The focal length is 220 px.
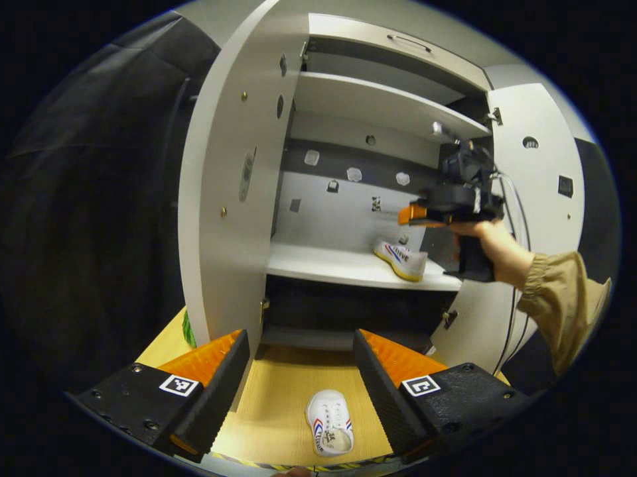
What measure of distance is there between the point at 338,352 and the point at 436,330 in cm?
28.7

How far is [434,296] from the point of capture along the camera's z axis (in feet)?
1.71

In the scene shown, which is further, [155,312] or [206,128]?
[155,312]

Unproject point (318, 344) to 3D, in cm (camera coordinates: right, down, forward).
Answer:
(0.5, 27.4, 43.0)

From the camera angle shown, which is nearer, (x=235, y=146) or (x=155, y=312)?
(x=235, y=146)

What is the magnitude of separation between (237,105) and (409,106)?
0.46m

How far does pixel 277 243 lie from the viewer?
1.795ft

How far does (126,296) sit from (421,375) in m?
0.85

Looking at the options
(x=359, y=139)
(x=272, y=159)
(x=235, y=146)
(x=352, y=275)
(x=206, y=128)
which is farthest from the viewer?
(x=359, y=139)

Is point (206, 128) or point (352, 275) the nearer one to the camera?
point (206, 128)

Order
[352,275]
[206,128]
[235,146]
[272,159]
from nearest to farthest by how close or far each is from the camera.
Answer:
[206,128] → [235,146] → [272,159] → [352,275]

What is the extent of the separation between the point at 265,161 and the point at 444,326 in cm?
56.4

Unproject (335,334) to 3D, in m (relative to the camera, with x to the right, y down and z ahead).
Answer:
(0.045, 0.266, 0.467)

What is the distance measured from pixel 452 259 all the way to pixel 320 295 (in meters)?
0.41

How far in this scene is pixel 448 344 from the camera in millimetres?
388

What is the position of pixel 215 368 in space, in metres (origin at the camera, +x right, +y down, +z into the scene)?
(-0.054, 0.080, 0.084)

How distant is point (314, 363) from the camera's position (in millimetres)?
477

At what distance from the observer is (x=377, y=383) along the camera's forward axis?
3.22 inches

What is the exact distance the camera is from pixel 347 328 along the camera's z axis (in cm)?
49.9

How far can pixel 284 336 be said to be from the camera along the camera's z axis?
0.43m

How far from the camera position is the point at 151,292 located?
61.7cm

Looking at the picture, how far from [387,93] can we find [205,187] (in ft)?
1.53

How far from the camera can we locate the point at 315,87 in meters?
0.37
